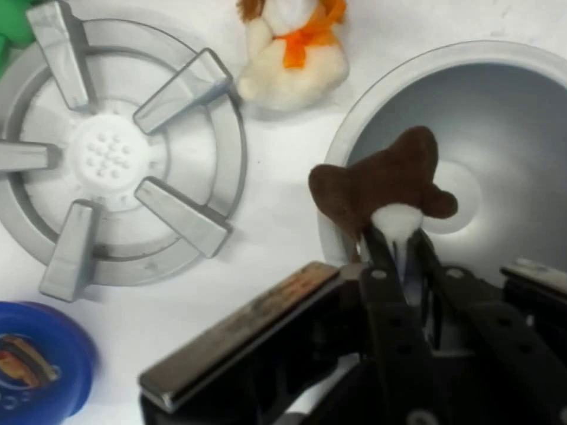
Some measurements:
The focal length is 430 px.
How far does the camera sit from the burner seen at (107,153) (inches)? No need to be exact.
9 inches from the camera.
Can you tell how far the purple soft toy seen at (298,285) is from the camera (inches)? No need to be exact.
There isn't a purple soft toy in this view.
depth of pixel (235,56)
(Unit: inches) No need to be exact.
It's 9 inches away.
